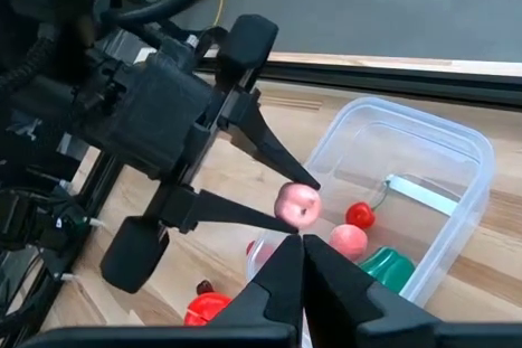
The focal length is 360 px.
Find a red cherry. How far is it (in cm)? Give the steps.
Location: (359, 214)
Edge pixels: (345, 215), (375, 215)
Span in pixels = 375 - 345 = 30 px
Real span ≈ 2.5 cm
Depth = focal length × real span / span in pixels = 360 × 2.5 / 30 = 30.0 cm
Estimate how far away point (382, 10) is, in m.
1.565
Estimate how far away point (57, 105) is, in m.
0.208
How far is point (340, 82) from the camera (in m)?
0.400
